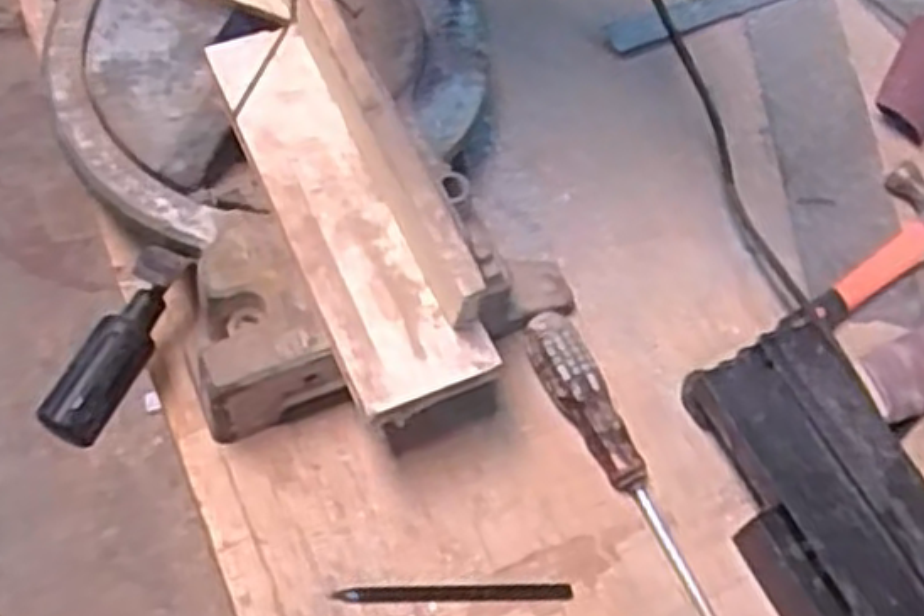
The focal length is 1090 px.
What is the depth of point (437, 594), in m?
0.633
